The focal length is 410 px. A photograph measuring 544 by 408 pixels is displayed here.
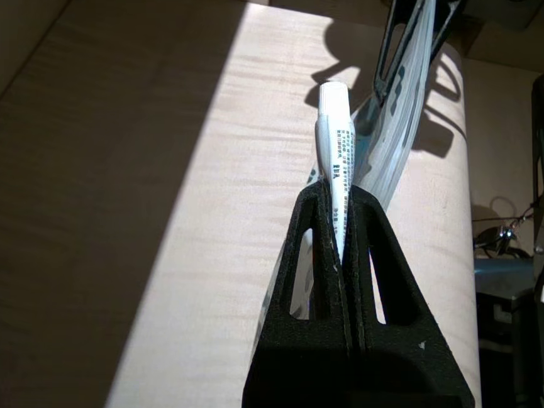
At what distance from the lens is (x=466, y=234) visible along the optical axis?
0.28m

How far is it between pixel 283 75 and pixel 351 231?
259 mm

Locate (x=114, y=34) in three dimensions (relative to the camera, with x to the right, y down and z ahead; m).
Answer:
(-0.131, -0.141, 0.353)

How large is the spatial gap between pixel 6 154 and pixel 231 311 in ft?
0.62

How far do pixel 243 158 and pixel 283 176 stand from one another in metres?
0.03

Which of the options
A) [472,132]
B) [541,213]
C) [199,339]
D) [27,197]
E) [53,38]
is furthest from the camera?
[472,132]

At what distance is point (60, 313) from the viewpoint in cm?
24.0

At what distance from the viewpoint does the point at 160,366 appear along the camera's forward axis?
0.744 ft

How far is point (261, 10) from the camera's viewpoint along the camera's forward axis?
1.245 feet

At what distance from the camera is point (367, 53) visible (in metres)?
0.36

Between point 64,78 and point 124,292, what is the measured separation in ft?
0.60

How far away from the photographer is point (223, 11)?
376mm

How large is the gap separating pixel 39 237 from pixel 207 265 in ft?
0.34

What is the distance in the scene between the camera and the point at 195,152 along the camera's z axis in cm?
29.8

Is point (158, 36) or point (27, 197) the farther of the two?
point (158, 36)

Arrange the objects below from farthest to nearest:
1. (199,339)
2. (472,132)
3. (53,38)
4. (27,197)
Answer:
(472,132) > (53,38) > (27,197) > (199,339)

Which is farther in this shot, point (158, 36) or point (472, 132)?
point (472, 132)

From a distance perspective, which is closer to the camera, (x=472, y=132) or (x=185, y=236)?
(x=185, y=236)

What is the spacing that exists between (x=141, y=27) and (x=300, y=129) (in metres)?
0.17

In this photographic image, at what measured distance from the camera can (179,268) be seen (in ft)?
0.84

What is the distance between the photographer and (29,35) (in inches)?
13.13

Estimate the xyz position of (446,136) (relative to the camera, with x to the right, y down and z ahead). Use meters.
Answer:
(0.139, -0.053, 0.318)

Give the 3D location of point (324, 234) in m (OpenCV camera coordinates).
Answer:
(0.014, 0.008, 0.106)
